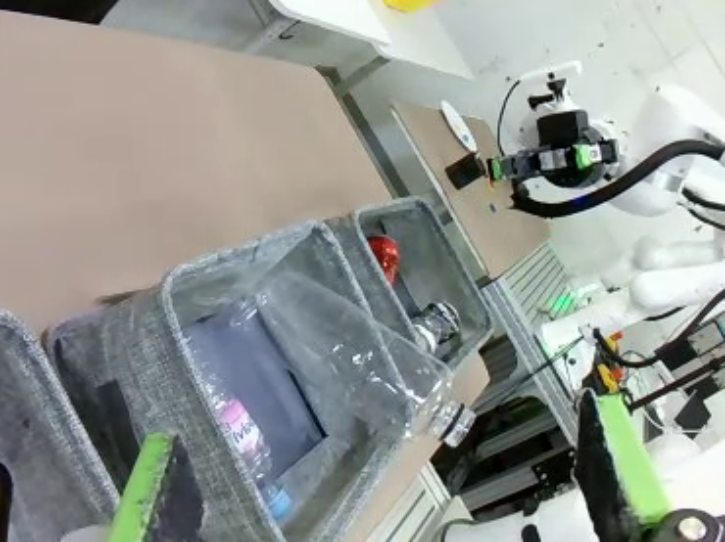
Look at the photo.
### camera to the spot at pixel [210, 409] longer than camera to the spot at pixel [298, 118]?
no

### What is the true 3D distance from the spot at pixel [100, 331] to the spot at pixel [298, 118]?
approximately 62.6 cm

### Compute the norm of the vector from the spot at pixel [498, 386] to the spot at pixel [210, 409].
approximately 170.7 cm

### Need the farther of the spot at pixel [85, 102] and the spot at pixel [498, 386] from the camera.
the spot at pixel [498, 386]

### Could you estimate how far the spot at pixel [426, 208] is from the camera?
approximately 101.1 cm

